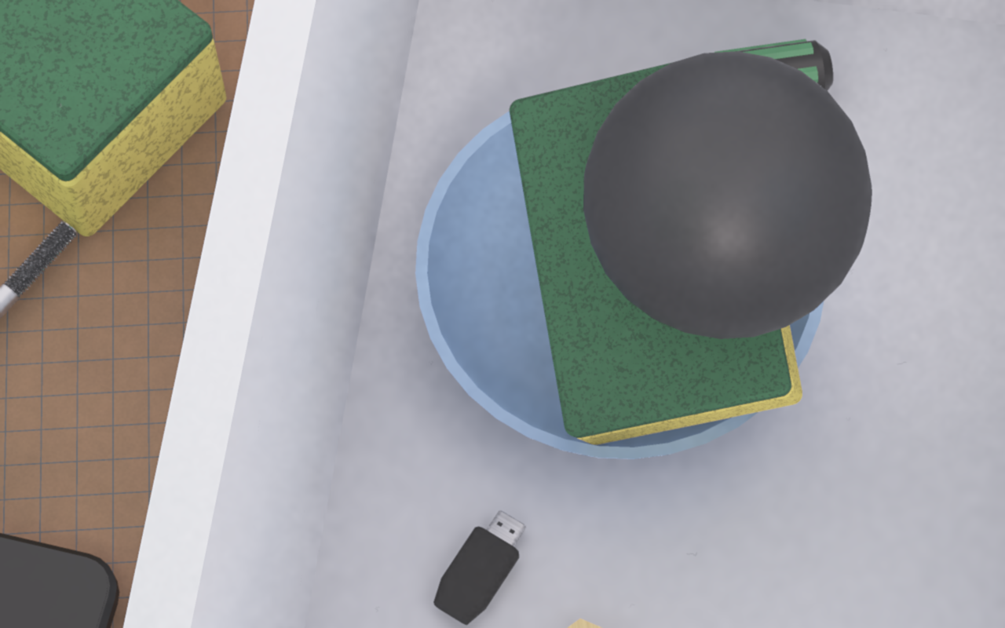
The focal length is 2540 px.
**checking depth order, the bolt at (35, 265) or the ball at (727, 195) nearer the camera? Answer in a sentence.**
The ball is nearer.

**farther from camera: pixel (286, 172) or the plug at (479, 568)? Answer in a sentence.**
That's the plug at (479, 568).

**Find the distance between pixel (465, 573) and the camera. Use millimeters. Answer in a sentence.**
It's 634 mm away.

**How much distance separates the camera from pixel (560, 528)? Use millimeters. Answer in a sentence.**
That's 646 mm.

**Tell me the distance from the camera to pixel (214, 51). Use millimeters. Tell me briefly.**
Somewhere near 669 mm.

